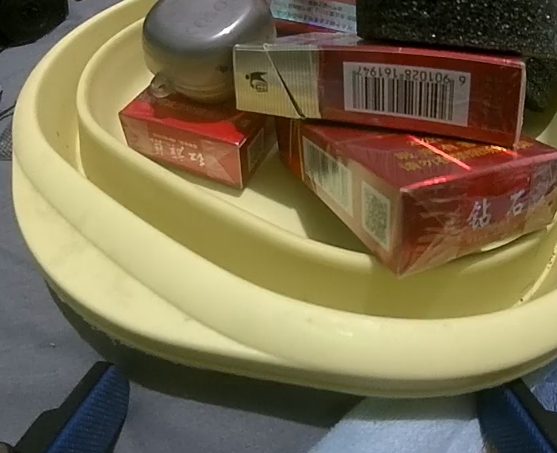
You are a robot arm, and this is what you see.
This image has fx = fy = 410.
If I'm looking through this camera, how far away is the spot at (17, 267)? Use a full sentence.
The image puts the spot at (17, 267) at a depth of 0.130 metres.
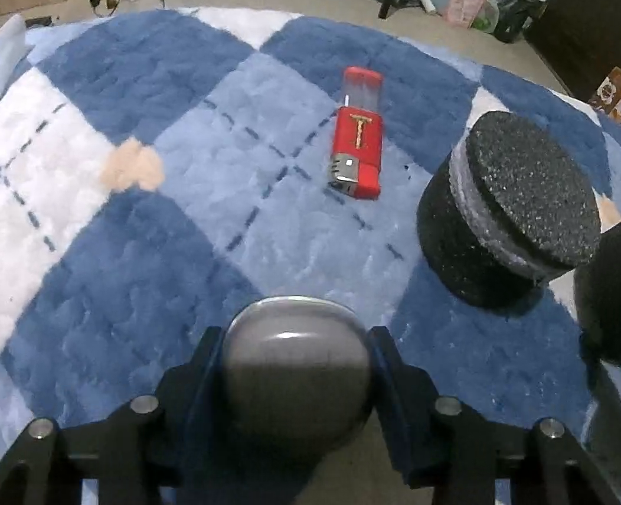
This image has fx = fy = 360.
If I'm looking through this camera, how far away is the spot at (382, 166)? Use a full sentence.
The image puts the spot at (382, 166) at a depth of 0.159 metres.
